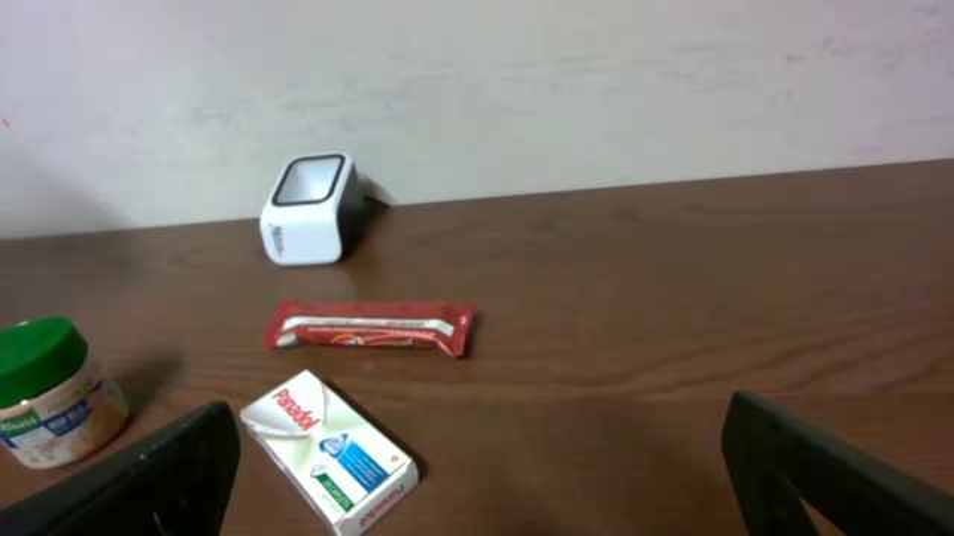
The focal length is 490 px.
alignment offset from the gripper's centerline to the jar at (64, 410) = 0.26 metres to the left and 0.14 metres down
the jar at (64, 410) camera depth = 0.30 metres
